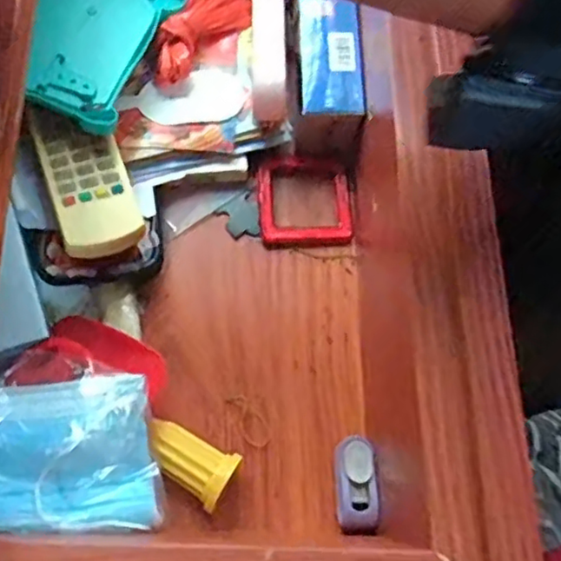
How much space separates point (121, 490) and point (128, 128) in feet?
0.756

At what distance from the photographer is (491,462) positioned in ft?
0.940

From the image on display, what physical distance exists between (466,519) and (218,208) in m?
0.248

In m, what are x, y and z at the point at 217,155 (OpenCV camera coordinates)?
(-0.044, -0.086, 0.428)

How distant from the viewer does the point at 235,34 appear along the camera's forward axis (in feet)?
1.440

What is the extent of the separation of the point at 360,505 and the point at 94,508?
0.491ft

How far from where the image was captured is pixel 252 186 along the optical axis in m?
0.439

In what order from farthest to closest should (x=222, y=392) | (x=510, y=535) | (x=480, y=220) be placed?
(x=222, y=392), (x=480, y=220), (x=510, y=535)

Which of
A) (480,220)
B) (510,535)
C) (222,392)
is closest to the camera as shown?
(510,535)

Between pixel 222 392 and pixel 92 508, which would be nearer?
pixel 92 508

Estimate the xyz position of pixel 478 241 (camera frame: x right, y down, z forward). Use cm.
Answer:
(9.0, -1.8, 30.7)

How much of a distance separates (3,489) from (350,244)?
26.1cm

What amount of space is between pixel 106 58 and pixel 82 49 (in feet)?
0.051

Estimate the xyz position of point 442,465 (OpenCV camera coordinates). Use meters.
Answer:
(0.069, 0.081, 0.293)

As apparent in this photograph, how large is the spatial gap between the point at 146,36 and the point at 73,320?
0.638 feet

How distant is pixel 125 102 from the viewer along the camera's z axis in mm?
422

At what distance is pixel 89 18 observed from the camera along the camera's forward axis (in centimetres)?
39.7

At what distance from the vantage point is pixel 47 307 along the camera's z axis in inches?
15.77

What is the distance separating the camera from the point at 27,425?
323 millimetres

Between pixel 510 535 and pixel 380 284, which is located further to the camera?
pixel 380 284

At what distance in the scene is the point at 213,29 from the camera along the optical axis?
1.468ft

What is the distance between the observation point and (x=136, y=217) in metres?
0.374

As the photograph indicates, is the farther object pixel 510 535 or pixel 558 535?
pixel 558 535
